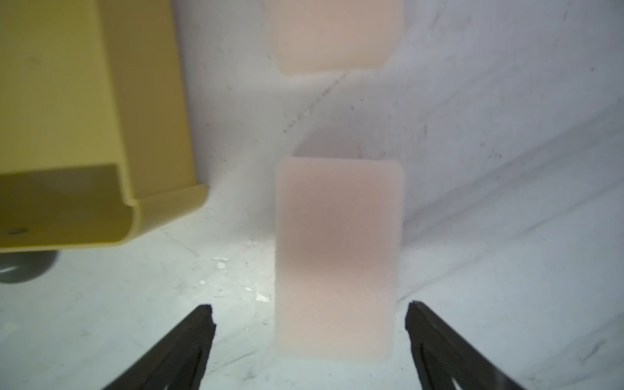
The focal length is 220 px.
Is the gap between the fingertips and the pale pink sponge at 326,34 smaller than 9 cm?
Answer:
no
